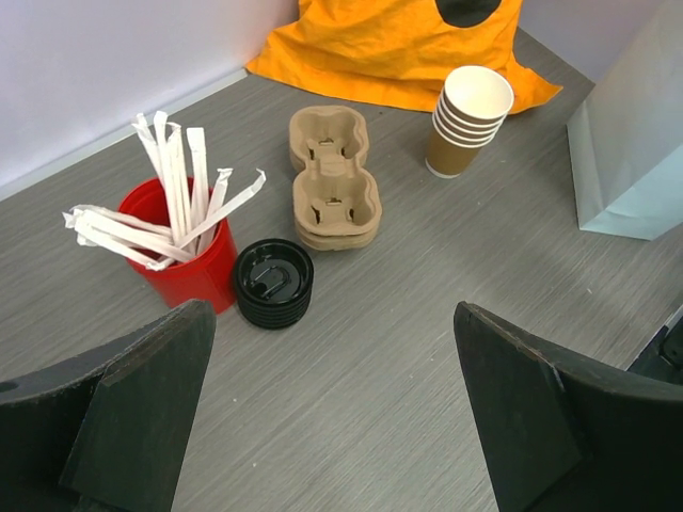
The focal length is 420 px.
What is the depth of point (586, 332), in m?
0.551
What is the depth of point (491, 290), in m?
0.565
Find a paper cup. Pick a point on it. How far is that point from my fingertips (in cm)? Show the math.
Where the fingertips would meet: pixel (333, 309), depth ≈ 14.9 cm
Paper cup: pixel (477, 95), depth ≈ 52.1 cm
Forward = object depth - fingertip depth = 52.1 - 14.9 = 37.2 cm
Right of the fingertips ≈ 17.2 cm
Down from the fingertips ≈ -22.2 cm
Total distance = √(forward² + right² + down²) = √(37.2² + 17.2² + (-22.2)²) = 46.6 cm
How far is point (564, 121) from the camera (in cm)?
71.1
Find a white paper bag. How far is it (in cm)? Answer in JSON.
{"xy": [626, 128], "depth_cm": 53.8}
